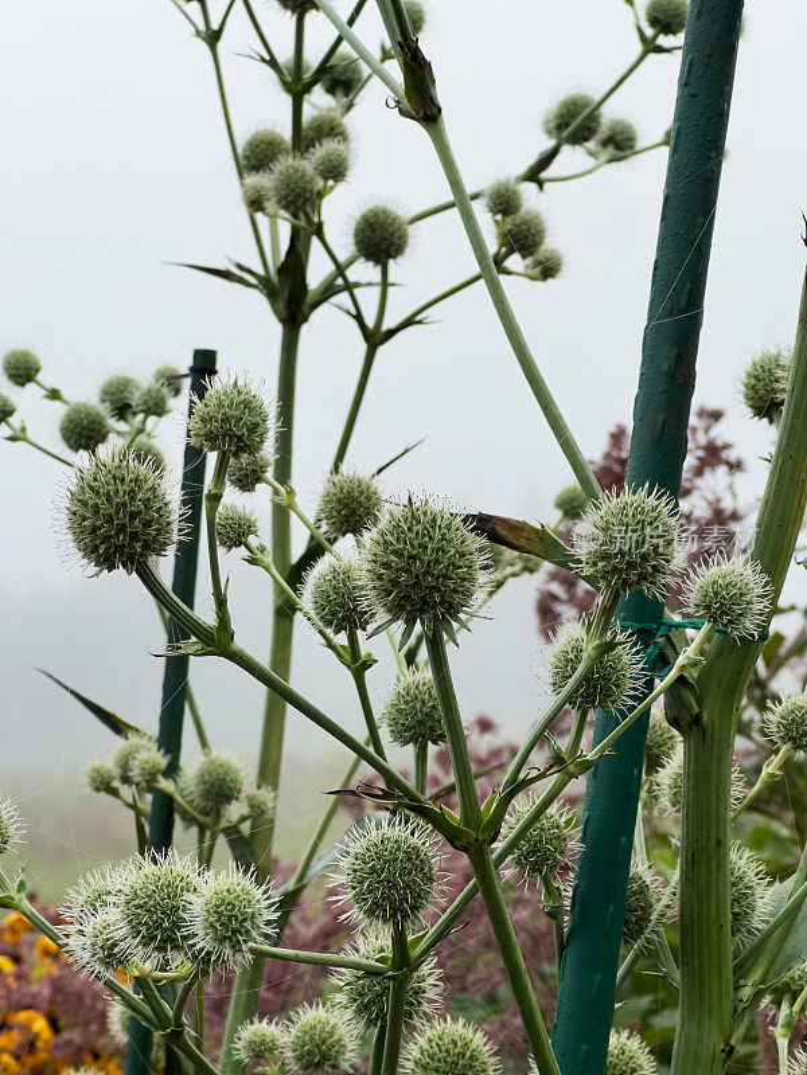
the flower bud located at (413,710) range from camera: 14 in.
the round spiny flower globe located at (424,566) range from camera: 11 in.
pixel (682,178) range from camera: 14 in.
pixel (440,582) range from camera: 11 in.
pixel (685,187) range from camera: 14 in.
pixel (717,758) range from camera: 14 in.
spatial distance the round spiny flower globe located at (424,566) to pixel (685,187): 5 in.
